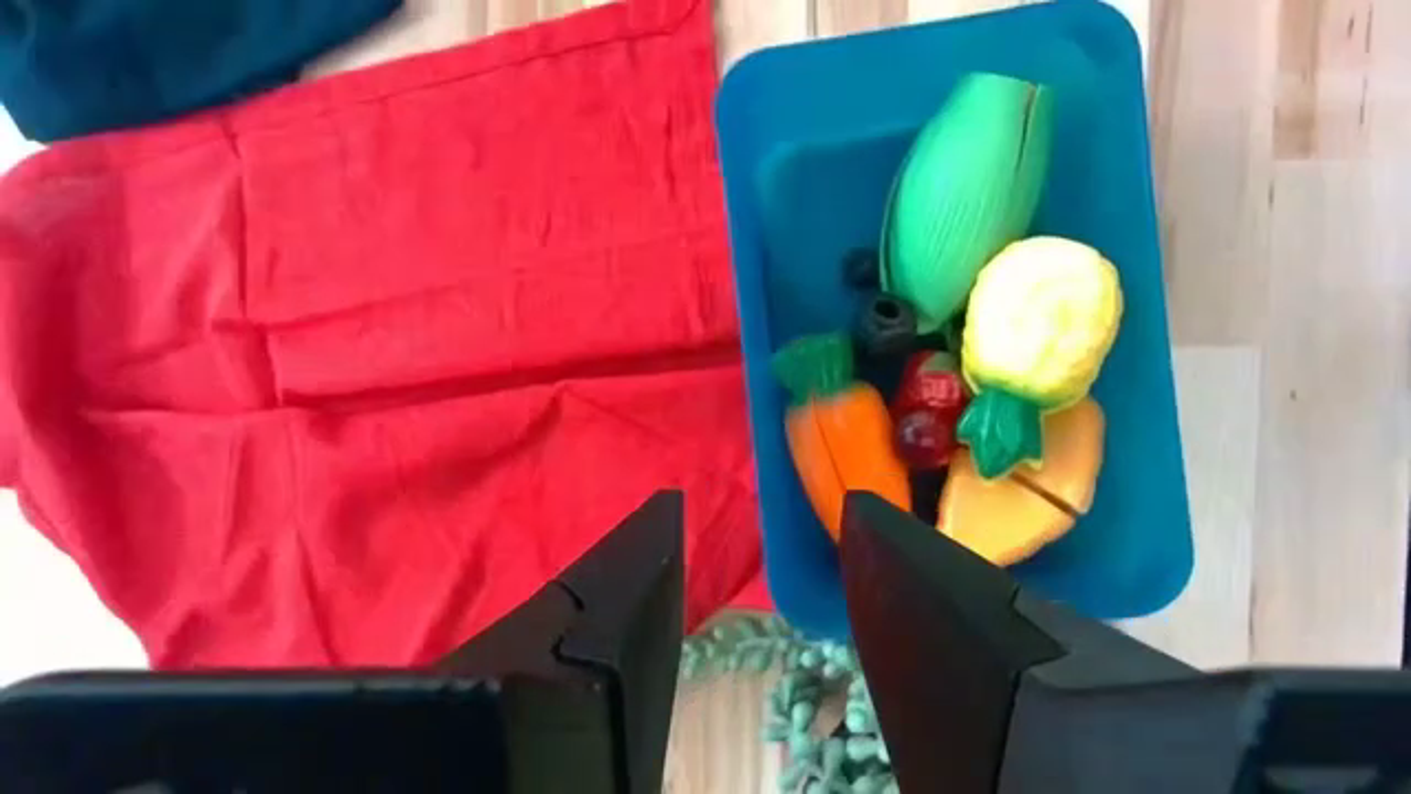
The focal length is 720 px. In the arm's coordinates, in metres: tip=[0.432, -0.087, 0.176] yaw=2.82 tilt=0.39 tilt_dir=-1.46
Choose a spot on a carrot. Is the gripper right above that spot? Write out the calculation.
Carrot: at (849, 448)
Where the gripper would land: (811, 457)
Offset right in the image ≈ 0.014 m
Offset up in the image ≈ 0.003 m
Image right, in the arm's axes = (cos(yaw), sin(yaw)) = (cos(2.82), sin(2.82)) = (-0.949, 0.316)
Image up, in the arm's axes = (-sin(yaw), cos(yaw)) = (-0.316, -0.949)
Move = offset right × image right + offset up × image up = 0.014 × (-0.949, 0.316) + 0.003 × (-0.316, -0.949) = (-0.014, 0.002) m
Goal = tip + move = (0.432, -0.087) + (-0.014, 0.002) = (0.418, -0.085) m
Length of the move = √((-0.014)² + 0.002²) = 0.014 m
Lined up (within 0.02 m)? 0.014 < 0.02, so yes
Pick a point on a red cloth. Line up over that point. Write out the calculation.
Red cloth: at (422, 356)
Where the gripper would land: (811, 457)
Offset right in the image ≈ -0.165 m
Offset up in the image ≈ 0.041 m
Image right, in the arm's axes = (cos(yaw), sin(yaw)) = (cos(2.82), sin(2.82)) = (-0.949, 0.316)
Image up, in the arm's axes = (-sin(yaw), cos(yaw)) = (-0.316, -0.949)
Move = offset right × image right + offset up × image up = -0.165 × (-0.949, 0.316) + 0.041 × (-0.316, -0.949) = (0.144, -0.091) m
Goal = tip + move = (0.432, -0.087) + (0.144, -0.091) = (0.576, -0.178) m
Length of the move = √(0.144² + (-0.091)²) = 0.170 m
Lined up already (within 0.02 m)? 0.170 ≥ 0.02, so no
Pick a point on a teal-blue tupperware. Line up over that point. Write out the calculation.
Teal-blue tupperware: at (761, 155)
Where the gripper would land: (811, 457)
Offset right in the image ≈ -0.019 m
Offset up in the image ≈ 0.117 m
Image right, in the arm's axes = (cos(yaw), sin(yaw)) = (cos(2.82), sin(2.82)) = (-0.949, 0.316)
Image up, in the arm's axes = (-sin(yaw), cos(yaw)) = (-0.316, -0.949)
Move = offset right × image right + offset up × image up = -0.019 × (-0.949, 0.316) + 0.117 × (-0.316, -0.949) = (-0.019, -0.117) m
Goal = tip + move = (0.432, -0.087) + (-0.019, -0.117) = (0.413, -0.204) m
Length of the move = √((-0.019)² + (-0.117)²) = 0.119 m
Lined up already (within 0.02 m)? 0.119 ≥ 0.02, so no
